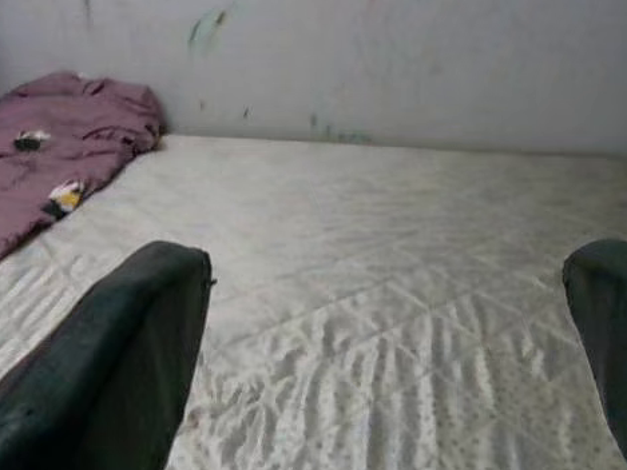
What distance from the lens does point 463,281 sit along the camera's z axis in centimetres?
82.9

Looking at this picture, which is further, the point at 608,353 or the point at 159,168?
the point at 159,168

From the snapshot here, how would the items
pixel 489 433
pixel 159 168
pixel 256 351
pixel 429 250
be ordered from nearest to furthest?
1. pixel 489 433
2. pixel 256 351
3. pixel 429 250
4. pixel 159 168

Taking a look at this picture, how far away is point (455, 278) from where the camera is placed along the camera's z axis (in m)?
0.837

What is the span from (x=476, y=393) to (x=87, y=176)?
0.885m

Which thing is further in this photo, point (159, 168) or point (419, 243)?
point (159, 168)

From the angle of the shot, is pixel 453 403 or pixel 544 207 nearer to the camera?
pixel 453 403

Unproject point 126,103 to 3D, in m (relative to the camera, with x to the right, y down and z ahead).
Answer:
(-0.458, -0.324, 1.365)

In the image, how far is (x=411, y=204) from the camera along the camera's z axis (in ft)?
3.509

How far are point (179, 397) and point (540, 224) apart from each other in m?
1.006

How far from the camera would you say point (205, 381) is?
2.140 feet

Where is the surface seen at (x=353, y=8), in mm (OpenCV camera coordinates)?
(96, -535, 1269)

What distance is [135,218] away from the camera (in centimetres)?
102.7

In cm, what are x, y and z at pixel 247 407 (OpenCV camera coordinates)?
(-7.2, 19.4, 61.5)

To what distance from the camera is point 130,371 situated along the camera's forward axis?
69 mm

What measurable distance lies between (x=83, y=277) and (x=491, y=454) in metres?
0.639

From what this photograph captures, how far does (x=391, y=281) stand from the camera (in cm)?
83.1

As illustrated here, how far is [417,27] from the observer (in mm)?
1262

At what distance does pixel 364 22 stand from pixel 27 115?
0.823 m

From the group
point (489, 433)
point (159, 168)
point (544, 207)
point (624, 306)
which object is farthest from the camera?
point (159, 168)

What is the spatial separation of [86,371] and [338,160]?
124.0 cm

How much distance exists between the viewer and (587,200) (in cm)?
108.0

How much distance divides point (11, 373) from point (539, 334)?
748 millimetres
